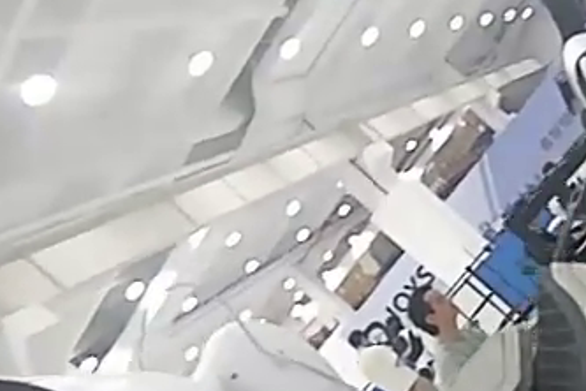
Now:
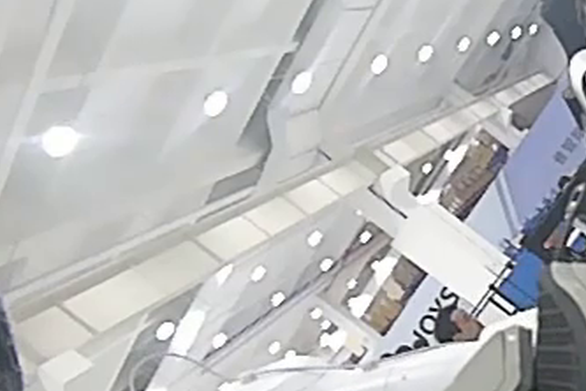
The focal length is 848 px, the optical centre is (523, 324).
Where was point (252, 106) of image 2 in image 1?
[238, 69]
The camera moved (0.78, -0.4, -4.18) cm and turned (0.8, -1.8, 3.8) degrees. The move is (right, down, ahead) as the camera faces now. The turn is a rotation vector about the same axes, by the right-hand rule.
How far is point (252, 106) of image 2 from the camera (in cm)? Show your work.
Same point in image 1: (238, 69)
Lens distortion: too large to triangulate
Depth: about 640.8 cm
